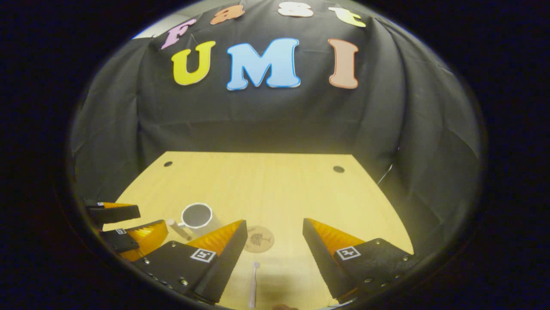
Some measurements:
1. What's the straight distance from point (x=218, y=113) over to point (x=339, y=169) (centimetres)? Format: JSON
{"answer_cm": 64.6}
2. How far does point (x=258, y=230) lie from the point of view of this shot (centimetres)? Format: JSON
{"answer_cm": 29.4}
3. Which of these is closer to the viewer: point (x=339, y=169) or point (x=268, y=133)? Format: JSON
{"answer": "point (x=339, y=169)"}
